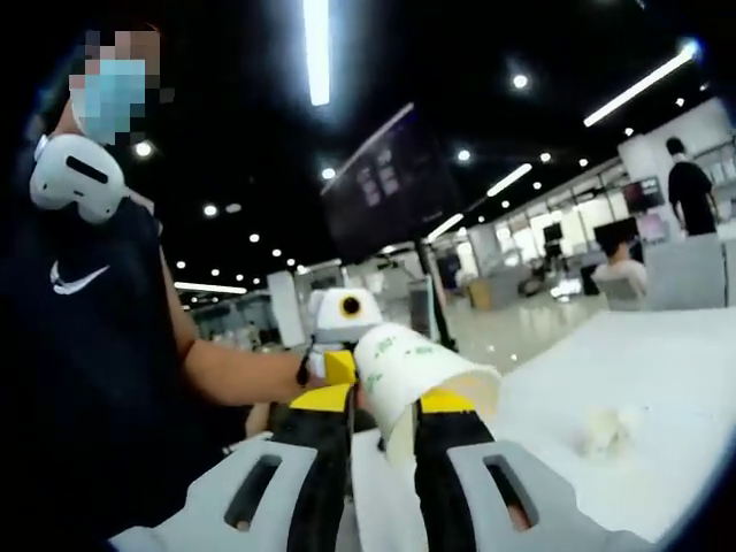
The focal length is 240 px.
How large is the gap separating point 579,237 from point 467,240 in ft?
9.78

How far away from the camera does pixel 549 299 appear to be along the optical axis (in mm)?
4437

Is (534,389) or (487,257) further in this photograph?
(487,257)

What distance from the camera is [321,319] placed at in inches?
10.60

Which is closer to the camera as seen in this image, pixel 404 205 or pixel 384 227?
pixel 404 205

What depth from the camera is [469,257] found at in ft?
19.48

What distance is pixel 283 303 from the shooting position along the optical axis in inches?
275.58

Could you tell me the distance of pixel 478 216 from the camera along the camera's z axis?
5756 mm

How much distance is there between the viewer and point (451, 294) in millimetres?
6200

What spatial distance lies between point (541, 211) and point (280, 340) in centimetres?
806.9

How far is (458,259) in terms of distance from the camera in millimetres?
6068

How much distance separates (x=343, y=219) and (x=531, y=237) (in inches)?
225.59

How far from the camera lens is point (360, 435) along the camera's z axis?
1.952 feet

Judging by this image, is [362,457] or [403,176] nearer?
[362,457]

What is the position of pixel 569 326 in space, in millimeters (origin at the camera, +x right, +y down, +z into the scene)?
(2793, 675, 2741)

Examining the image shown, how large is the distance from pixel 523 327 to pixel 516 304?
5.675 ft

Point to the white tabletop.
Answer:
(644, 390)

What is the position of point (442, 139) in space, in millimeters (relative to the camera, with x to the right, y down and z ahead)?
(804, -1807, 2697)
